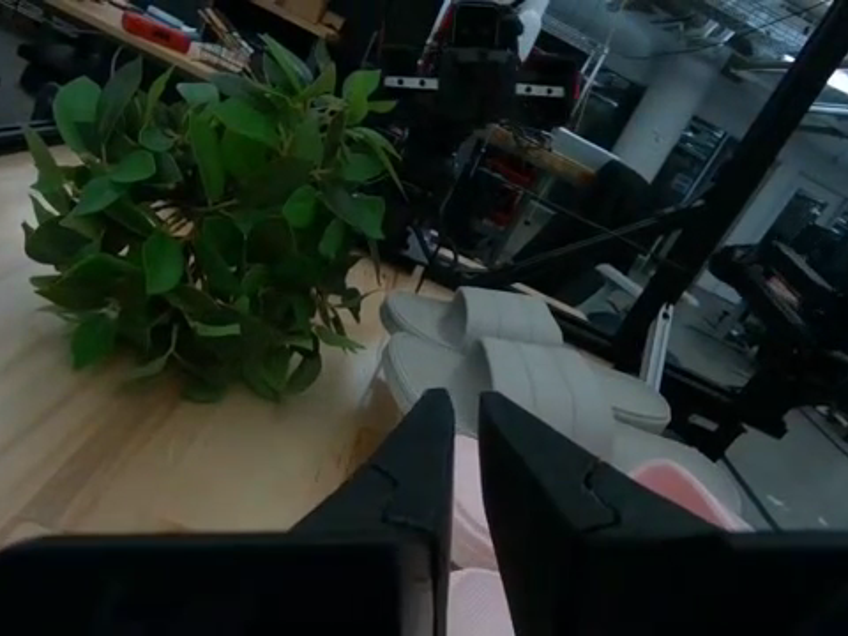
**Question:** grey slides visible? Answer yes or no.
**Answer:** Yes.

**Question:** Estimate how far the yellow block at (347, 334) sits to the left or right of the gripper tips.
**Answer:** Not in view.

